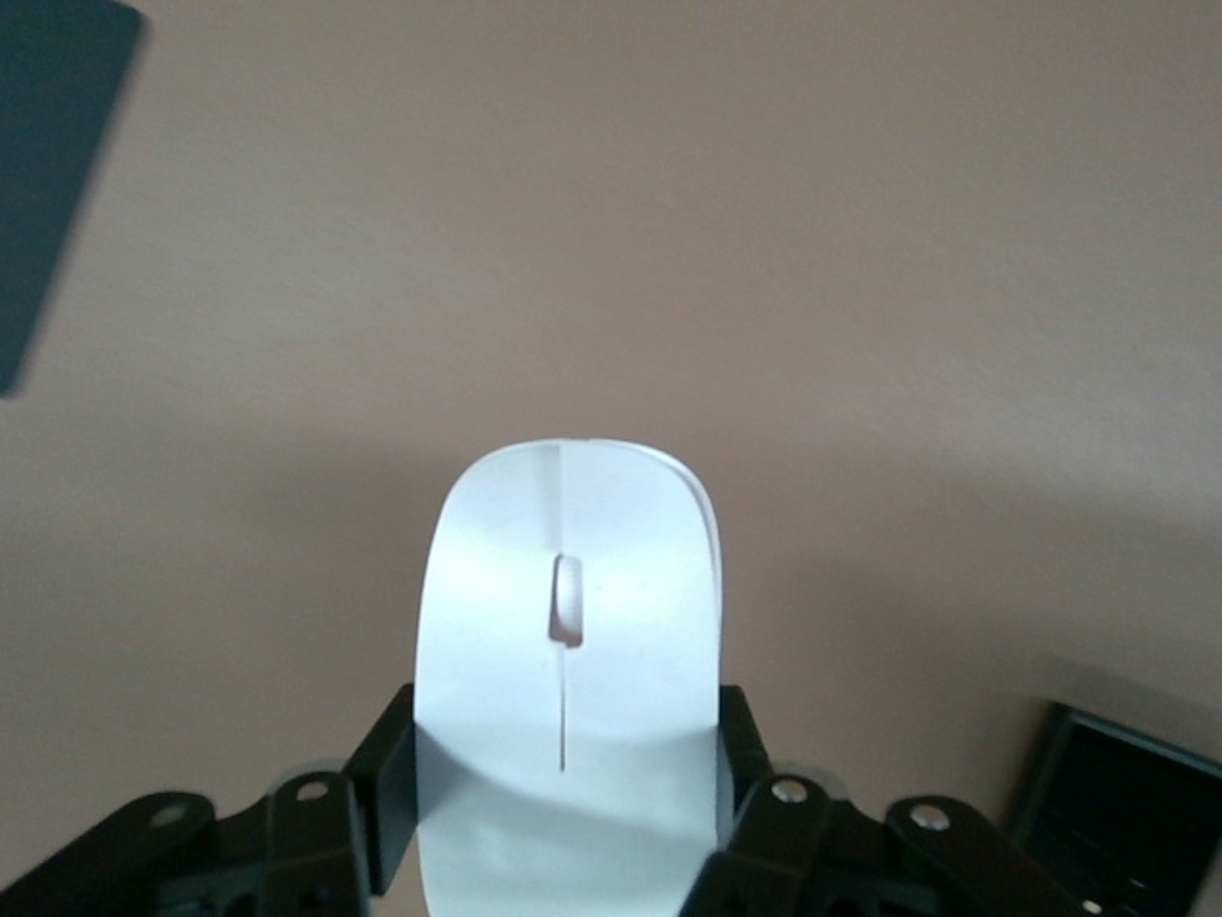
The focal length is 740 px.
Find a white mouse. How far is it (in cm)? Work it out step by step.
Position in the image: (569, 640)
Edge pixels: (417, 678), (716, 678)
Size in pixels = 716 - 417 = 299 px
Physical size ≈ 5.6 cm
Depth = focal length * physical size / size in pixels = 740 * 5.6 / 299 = 13.9 cm
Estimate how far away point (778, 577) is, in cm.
32.7
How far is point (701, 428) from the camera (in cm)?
33.2
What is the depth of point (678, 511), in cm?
13.7
